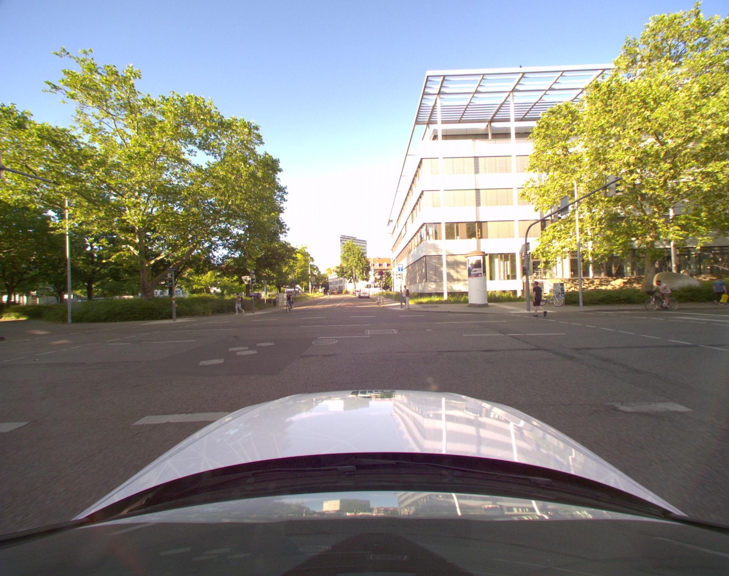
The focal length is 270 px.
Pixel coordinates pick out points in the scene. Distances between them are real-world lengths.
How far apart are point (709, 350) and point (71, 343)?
1853 centimetres

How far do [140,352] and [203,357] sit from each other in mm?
2474

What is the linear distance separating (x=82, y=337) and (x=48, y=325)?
37.1ft

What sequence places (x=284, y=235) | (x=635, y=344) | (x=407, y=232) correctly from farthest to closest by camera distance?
(x=407, y=232), (x=284, y=235), (x=635, y=344)

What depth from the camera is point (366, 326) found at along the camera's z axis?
1160cm

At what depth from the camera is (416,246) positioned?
37.5m

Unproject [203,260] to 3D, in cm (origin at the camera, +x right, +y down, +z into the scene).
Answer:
(-1709, -263, 2809)

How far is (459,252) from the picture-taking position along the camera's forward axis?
103 feet

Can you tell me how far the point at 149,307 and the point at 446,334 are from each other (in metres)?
20.1

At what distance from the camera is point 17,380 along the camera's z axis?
5.41 metres

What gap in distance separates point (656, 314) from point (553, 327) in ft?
26.8

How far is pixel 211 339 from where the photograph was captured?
9.34 m

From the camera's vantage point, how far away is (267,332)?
35.3 feet

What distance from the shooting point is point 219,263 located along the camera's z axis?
2910 cm

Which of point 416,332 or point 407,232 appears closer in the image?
point 416,332

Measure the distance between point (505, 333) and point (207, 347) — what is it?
9.33 meters

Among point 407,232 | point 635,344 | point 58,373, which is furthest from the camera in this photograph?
point 407,232

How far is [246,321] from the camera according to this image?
52.8 ft

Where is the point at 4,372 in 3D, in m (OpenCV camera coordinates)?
(-8.13, 1.89, 6.08)

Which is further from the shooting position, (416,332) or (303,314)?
(303,314)

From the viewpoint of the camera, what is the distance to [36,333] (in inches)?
559

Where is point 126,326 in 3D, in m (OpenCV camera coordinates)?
(-14.86, 2.40, 16.71)

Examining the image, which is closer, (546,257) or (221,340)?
(221,340)
